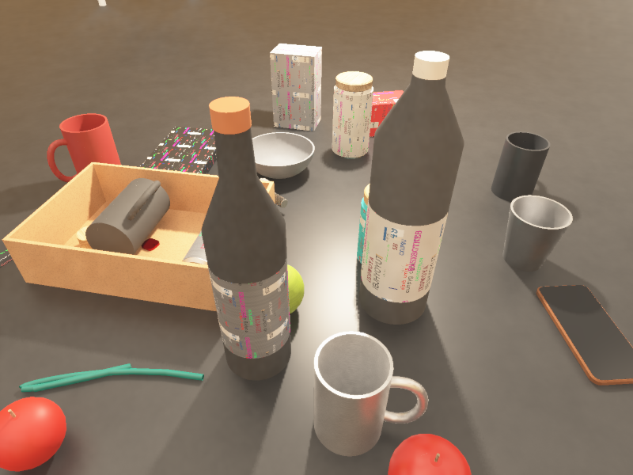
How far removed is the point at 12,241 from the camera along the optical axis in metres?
0.563

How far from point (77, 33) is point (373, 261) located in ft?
5.098

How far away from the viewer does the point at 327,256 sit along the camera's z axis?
2.155 feet

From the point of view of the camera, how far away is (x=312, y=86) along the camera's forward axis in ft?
3.000

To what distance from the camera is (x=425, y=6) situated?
191.1cm

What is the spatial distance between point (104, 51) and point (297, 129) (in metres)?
0.820

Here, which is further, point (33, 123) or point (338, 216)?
point (33, 123)

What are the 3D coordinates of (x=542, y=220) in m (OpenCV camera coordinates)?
(0.323, -0.024, 0.641)

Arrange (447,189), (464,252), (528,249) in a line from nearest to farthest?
(447,189) < (528,249) < (464,252)

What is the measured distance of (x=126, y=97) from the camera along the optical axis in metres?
1.114

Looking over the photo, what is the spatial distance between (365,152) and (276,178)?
0.194 metres

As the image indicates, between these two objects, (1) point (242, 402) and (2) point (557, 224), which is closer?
(1) point (242, 402)

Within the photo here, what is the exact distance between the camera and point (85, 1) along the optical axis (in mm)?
1931

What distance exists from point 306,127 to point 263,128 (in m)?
0.097

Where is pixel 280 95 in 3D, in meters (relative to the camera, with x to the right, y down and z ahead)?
(-0.076, -0.299, 0.943)

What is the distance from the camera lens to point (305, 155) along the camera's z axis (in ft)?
2.788

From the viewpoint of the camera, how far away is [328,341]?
0.414 m
